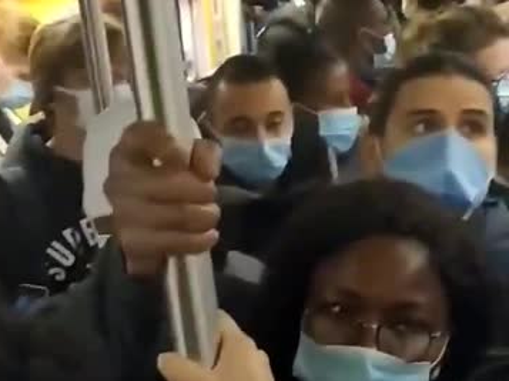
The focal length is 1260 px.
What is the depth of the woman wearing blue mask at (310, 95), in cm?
203.5
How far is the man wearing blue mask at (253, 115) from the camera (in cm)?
179.3
